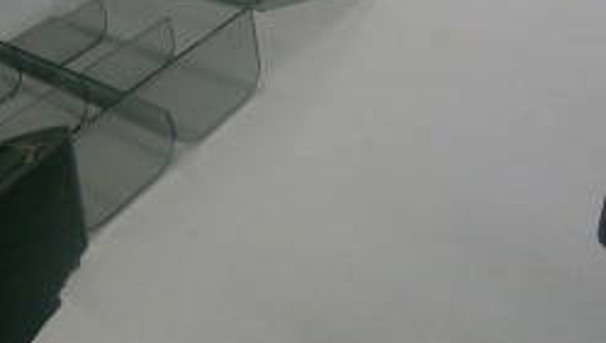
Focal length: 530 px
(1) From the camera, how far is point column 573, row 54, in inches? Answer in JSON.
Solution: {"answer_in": 10.2}
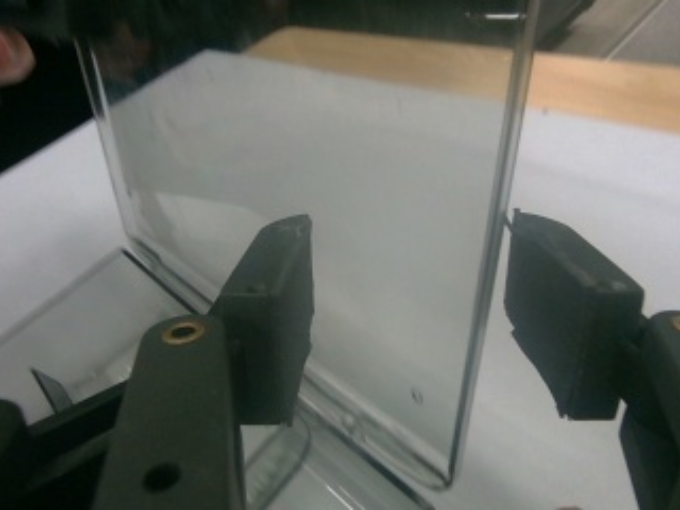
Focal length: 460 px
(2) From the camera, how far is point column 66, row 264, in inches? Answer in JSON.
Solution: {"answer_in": 12.1}
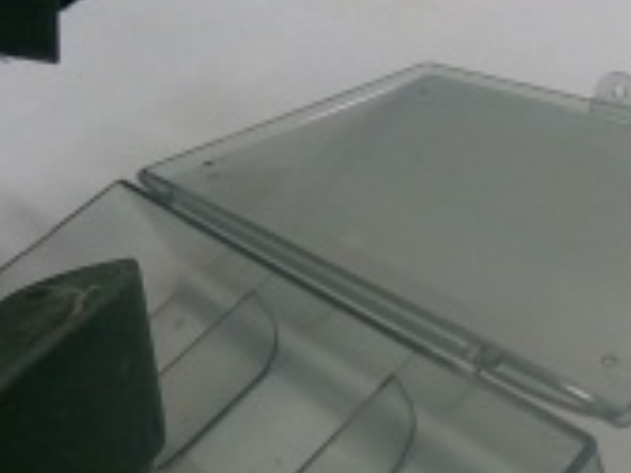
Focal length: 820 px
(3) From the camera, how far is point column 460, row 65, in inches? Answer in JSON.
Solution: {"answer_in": 12.9}
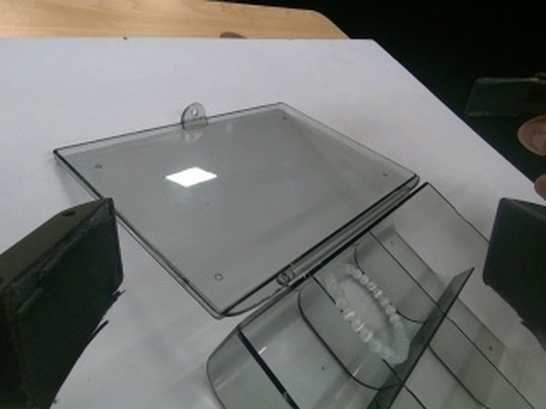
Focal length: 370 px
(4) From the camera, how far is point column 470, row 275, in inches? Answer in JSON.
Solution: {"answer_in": 9.4}
